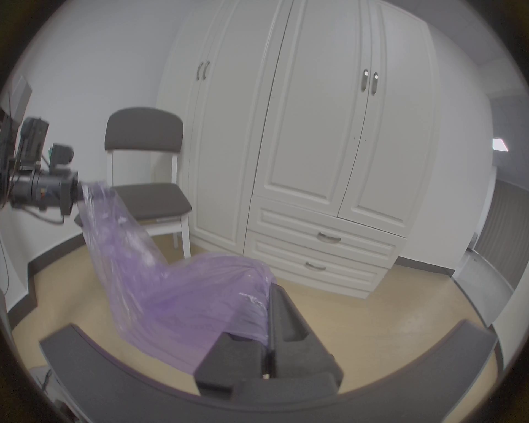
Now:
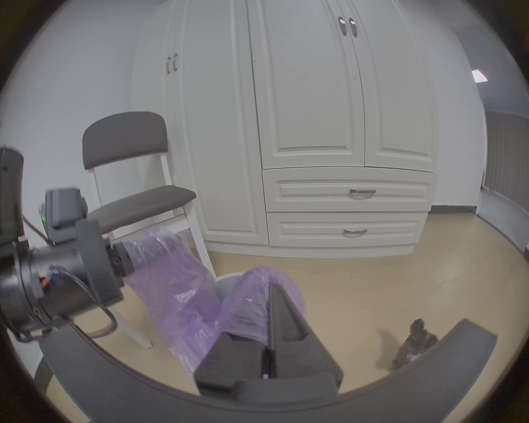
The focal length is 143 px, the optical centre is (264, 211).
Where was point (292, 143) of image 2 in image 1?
[282, 182]
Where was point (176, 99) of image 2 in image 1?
[198, 108]
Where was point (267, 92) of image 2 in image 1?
[274, 131]
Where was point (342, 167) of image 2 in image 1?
[317, 213]
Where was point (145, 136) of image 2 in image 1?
[163, 136]
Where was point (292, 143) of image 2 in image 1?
[281, 181]
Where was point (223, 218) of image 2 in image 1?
[211, 222]
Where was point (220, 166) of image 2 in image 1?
[219, 180]
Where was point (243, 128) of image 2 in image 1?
[246, 156]
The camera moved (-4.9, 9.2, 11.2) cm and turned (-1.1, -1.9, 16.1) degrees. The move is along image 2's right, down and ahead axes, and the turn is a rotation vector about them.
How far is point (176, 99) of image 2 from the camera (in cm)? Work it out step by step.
In image 1: (198, 108)
Lens distortion: too large to triangulate
Depth by eye ≈ 49.3 cm
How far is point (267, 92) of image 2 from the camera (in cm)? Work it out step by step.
In image 1: (274, 131)
Lens distortion: too large to triangulate
Depth by eye ≈ 43.1 cm
